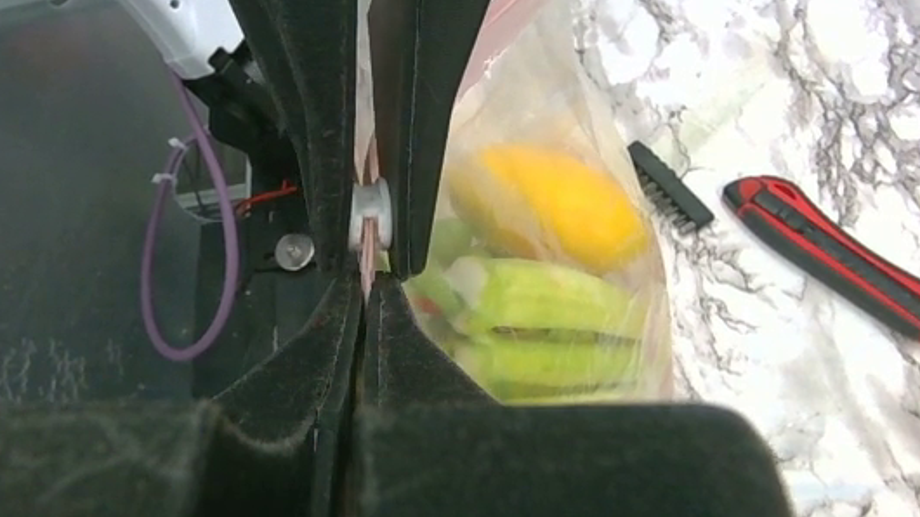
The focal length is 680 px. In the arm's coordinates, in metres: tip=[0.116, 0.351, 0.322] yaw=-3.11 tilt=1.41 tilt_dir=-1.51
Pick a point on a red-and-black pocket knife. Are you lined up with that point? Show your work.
Red-and-black pocket knife: at (773, 210)
Going straight down, the gripper lands at: (370, 288)
Offset right in the image ~ 0.204 m
Offset up in the image ~ 0.154 m
Image right, in the arm's axes = (cos(yaw), sin(yaw)) = (cos(-3.11), sin(-3.11)) = (-1.000, -0.032)
Image up, in the arm's axes = (-sin(yaw), cos(yaw)) = (0.032, -1.000)
Move = offset right * image right + offset up * image up = 0.204 * (-1.000, -0.032) + 0.154 * (0.032, -1.000) = (-0.199, -0.161) m
Target = tip + move = (0.116, 0.351) + (-0.199, -0.161) = (-0.083, 0.190) m
Length of the move = sqrt((-0.199)**2 + (-0.161)**2) = 0.256 m
Lined up (within 0.02 m)? 0.256 >= 0.02, so no
